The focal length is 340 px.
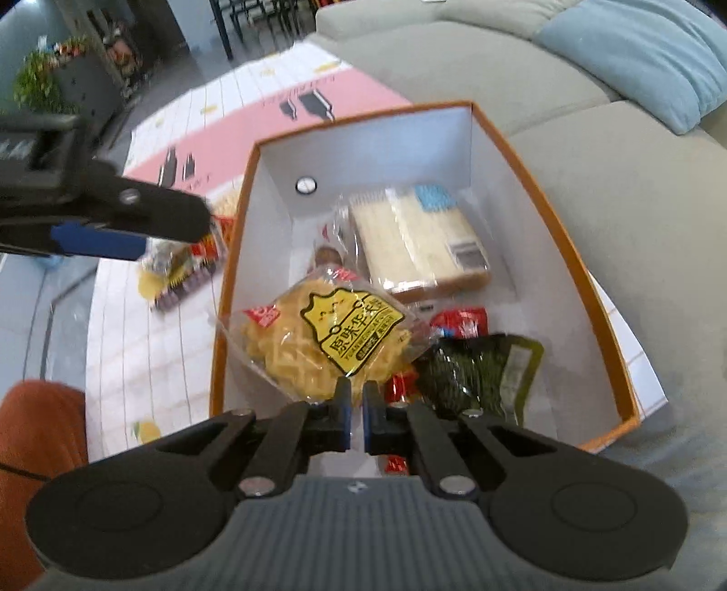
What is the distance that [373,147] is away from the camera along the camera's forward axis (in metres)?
0.295

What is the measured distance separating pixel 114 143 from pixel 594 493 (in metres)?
3.054

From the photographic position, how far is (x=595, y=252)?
28.6 cm

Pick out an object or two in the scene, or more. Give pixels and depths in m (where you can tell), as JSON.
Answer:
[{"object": "wrapped bread loaf", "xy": [418, 241], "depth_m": 0.281}, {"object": "yellow waffle packet", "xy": [326, 340]}]

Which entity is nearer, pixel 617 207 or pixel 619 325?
pixel 619 325

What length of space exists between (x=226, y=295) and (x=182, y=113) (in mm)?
813

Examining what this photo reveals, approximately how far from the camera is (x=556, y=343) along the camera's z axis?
19.7 centimetres

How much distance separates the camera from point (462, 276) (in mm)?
261

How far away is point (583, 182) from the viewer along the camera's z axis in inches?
12.92

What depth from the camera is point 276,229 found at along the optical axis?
308 mm

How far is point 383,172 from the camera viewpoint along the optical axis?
0.321m

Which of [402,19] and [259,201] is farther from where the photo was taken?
[402,19]

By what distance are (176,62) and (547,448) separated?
528.5cm

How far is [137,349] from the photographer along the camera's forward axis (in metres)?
0.330

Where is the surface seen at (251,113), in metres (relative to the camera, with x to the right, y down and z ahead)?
(-0.213, -0.380, 0.570)

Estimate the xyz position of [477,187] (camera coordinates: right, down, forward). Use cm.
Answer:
(11.7, -11.8, 31.0)

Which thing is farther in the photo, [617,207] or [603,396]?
[617,207]

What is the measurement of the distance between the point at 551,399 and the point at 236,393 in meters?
0.211
